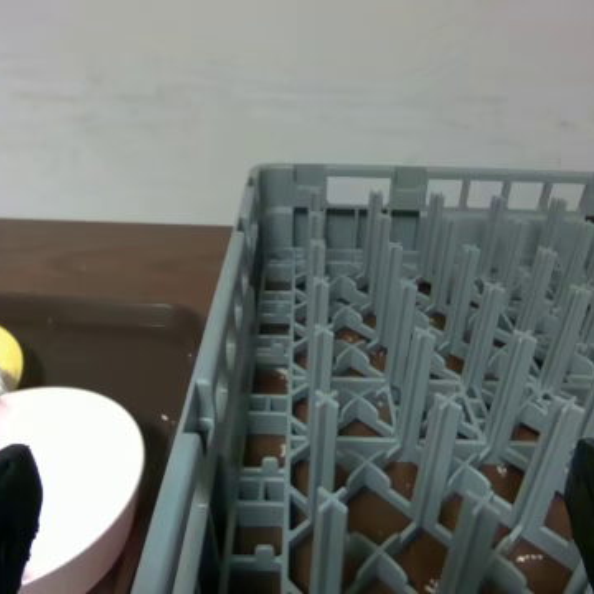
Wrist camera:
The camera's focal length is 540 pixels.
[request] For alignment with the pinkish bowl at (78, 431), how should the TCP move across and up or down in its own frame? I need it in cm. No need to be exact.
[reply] 12 cm to the left; 12 cm down
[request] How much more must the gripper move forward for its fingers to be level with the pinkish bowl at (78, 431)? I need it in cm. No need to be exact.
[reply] 16 cm
